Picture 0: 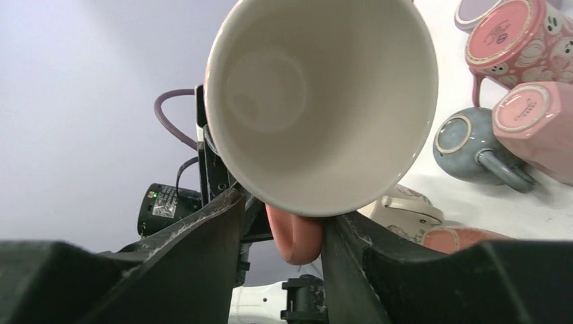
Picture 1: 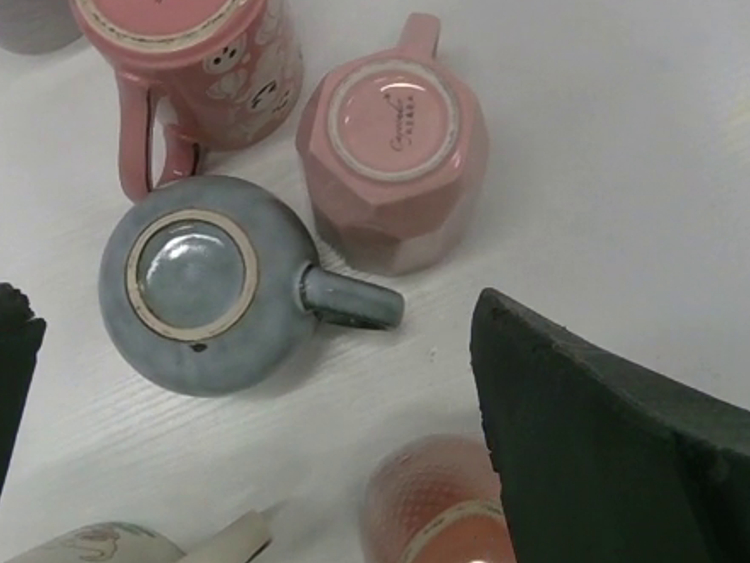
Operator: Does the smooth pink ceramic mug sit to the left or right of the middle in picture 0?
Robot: right
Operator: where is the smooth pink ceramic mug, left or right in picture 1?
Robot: left
